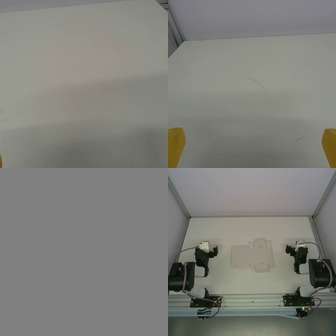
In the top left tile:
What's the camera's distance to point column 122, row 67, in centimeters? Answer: Roughly 24.5 centimeters.
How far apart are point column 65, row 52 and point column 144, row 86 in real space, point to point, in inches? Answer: About 5.0 inches apart.
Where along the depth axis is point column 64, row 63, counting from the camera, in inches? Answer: Estimated at 10.1 inches.
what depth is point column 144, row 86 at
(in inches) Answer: Point column 144, row 86 sits about 8.6 inches away.
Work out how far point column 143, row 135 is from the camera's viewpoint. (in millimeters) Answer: It's roughly 176 millimeters from the lens.
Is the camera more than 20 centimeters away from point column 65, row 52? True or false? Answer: True.
